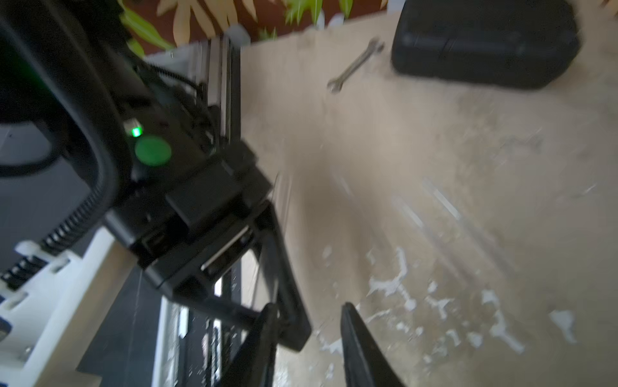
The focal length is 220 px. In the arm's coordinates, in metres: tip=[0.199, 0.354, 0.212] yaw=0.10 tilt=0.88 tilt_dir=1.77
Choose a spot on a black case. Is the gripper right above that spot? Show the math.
Black case: pixel (509, 43)
Going straight down, the gripper lands at: (327, 301)
Offset right in the image ≈ 0.274 m
Offset up in the image ≈ 0.319 m
Image right, in the arm's axes = (cos(yaw), sin(yaw)) = (cos(0.10), sin(0.10)) = (0.995, 0.100)
Image up, in the arm's axes = (-sin(yaw), cos(yaw)) = (-0.100, 0.995)
Move = offset right × image right + offset up × image up = 0.274 × (0.995, 0.100) + 0.319 × (-0.100, 0.995) = (0.241, 0.345) m
Goal = tip + move = (0.199, 0.354) + (0.241, 0.345) = (0.440, 0.699) m
Distance to move = √(0.241² + 0.345²) = 0.421 m
Lined up (within 0.02 m)? 0.421 ≥ 0.02, so no
